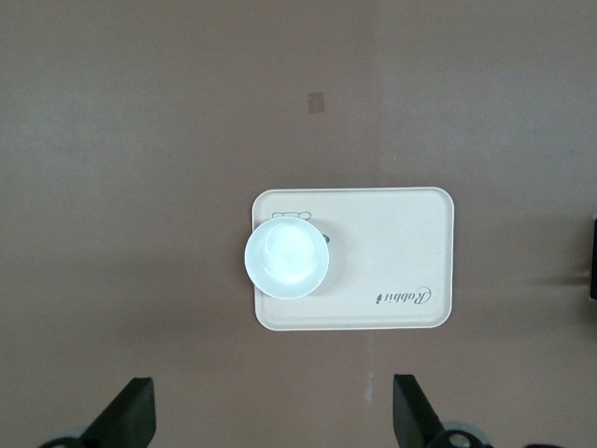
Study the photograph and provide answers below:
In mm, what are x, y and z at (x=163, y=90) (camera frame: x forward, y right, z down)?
(604, -201, -199)

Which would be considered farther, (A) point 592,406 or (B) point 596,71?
(A) point 592,406

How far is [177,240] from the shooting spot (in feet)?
2.052

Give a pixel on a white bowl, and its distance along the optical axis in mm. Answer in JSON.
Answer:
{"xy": [287, 258], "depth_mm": 608}

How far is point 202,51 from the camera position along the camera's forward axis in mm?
597

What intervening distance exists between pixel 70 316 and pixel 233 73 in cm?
45.8

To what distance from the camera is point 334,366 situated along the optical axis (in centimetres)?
64.3

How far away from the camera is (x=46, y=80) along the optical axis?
60.4cm

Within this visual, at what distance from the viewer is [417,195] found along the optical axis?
2.013ft

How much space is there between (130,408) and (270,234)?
474 mm

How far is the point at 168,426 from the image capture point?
2.152 feet

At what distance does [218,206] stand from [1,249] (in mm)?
349

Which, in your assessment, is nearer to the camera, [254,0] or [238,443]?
[254,0]

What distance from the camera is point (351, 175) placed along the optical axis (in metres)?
0.613

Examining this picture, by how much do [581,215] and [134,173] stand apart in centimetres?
69.0

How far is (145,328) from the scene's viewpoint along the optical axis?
640mm

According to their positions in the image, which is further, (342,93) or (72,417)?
(72,417)

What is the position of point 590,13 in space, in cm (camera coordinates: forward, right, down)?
(58.6, 42.5, -30.7)

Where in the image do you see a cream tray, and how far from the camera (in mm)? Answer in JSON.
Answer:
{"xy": [392, 263], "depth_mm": 624}
